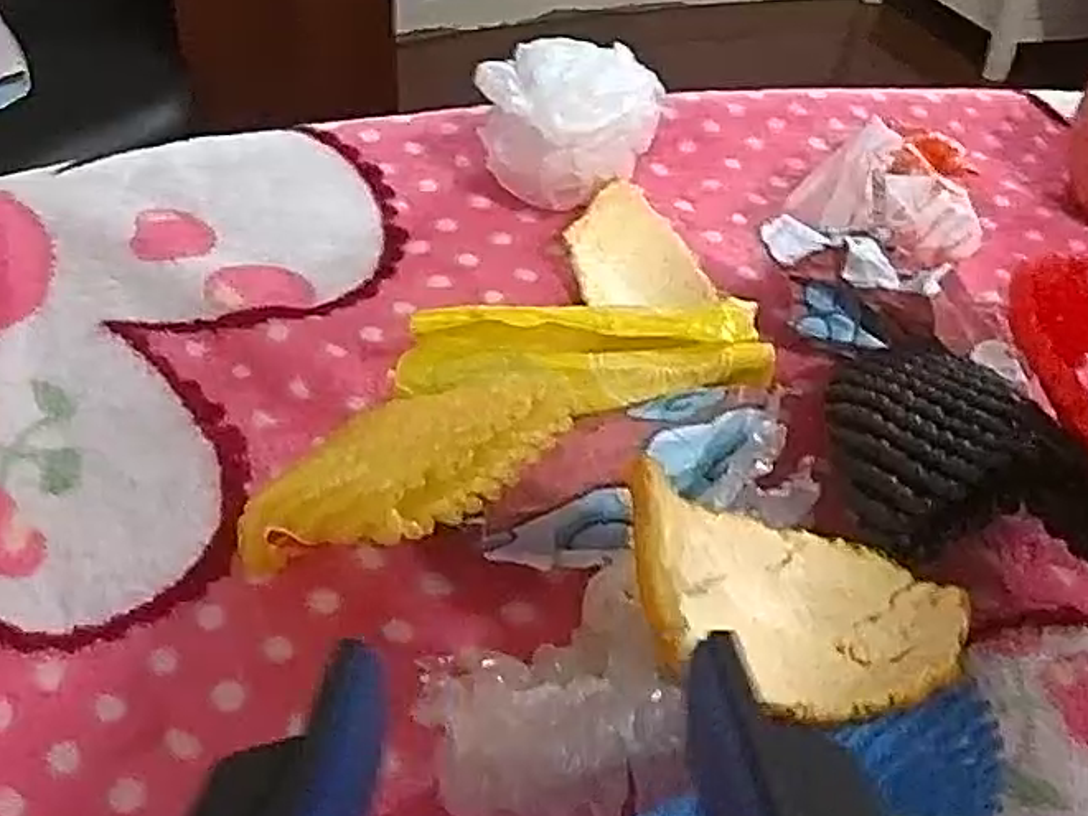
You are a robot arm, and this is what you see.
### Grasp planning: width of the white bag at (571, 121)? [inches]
approx. 2.3 in

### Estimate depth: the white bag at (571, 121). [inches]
approx. 12.2 in

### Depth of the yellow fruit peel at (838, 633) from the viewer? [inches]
approx. 7.5 in

